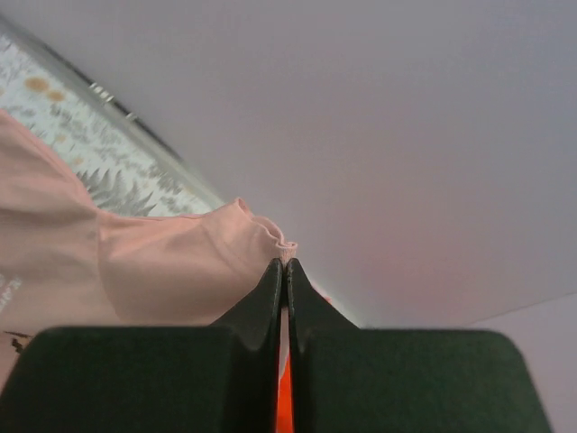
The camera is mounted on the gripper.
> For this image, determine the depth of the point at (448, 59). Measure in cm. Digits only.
39.4
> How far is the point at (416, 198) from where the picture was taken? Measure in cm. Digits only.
52.0
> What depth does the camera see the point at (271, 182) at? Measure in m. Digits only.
0.658
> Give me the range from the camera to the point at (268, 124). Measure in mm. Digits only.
580
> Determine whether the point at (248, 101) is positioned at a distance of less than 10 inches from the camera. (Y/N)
N
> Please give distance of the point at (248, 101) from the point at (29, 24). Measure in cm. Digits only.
55.6
